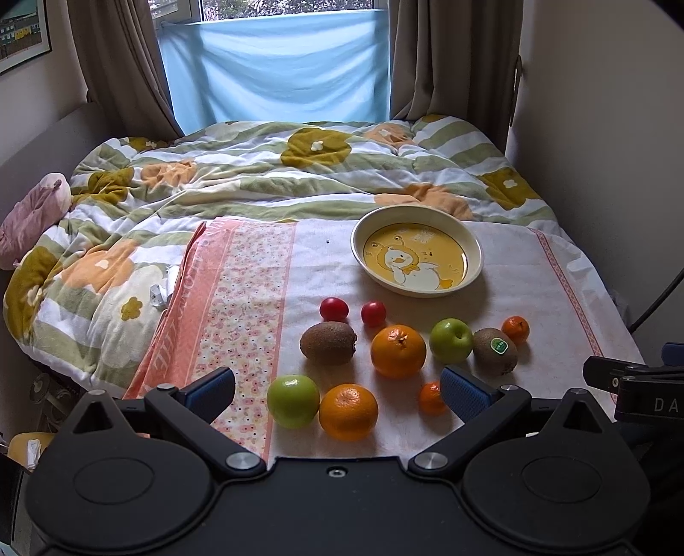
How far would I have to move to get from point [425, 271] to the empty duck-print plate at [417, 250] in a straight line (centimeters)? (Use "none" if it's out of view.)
About 5 cm.
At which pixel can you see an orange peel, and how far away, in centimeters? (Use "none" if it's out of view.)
none
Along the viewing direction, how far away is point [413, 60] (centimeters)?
About 105 cm.
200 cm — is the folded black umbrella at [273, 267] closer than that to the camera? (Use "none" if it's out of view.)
none
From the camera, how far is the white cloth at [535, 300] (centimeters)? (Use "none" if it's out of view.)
About 42 cm.
